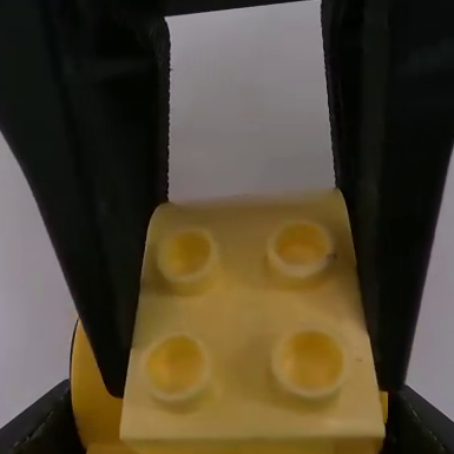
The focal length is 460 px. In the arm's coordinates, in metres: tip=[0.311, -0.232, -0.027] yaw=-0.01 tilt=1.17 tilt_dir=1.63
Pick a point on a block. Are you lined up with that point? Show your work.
Block: pixel (251, 359)
Spot straight below the gripper: (225, 406)
Gap right in the image ~ 0.009 m
Gap up in the image ~ -0.008 m, after correcting for the viewing angle (in raw pixels, the point is above the landing spot)
Image right, in the arm's axes = (cos(yaw), sin(yaw)) = (cos(-0.01), sin(-0.01)) = (1.000, -0.010)
Image up, in the arm's axes = (-sin(yaw), cos(yaw)) = (0.010, 1.000)
Move = gap right * image right + gap up * image up = 0.009 * (1.000, -0.010) + (-0.008) * (0.010, 1.000) = (0.009, -0.008) m
Goal = tip + move = (0.311, -0.232) + (0.009, -0.008) = (0.320, -0.240) m
Length of the move = sqrt(0.009**2 + (-0.008)**2) = 0.012 m
Lined up (within 0.02 m)? 0.012 < 0.02, so yes
